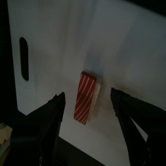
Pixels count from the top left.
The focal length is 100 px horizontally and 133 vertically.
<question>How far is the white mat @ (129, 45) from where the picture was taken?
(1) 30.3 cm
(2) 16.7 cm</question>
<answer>2</answer>
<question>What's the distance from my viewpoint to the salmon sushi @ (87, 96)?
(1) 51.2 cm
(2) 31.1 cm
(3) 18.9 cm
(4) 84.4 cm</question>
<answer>3</answer>
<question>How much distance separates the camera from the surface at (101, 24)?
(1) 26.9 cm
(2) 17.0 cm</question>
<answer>2</answer>
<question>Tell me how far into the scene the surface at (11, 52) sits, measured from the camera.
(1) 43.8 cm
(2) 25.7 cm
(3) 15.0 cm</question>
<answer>2</answer>
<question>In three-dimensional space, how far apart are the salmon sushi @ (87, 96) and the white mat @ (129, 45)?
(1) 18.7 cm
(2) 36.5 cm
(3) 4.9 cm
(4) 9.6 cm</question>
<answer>4</answer>
